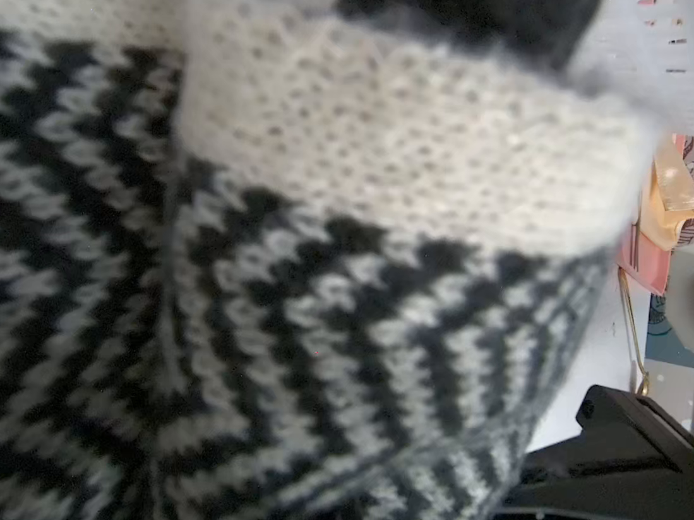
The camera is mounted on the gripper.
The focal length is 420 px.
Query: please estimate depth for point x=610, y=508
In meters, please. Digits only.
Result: 0.138
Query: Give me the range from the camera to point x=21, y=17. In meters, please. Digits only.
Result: 0.058
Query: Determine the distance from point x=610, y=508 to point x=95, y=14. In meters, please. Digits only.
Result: 0.179
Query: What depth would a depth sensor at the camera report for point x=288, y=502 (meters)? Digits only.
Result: 0.073
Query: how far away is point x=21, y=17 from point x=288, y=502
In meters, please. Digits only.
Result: 0.082
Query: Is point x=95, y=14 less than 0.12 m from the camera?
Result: Yes.
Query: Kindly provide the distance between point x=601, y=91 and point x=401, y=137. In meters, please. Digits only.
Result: 0.026
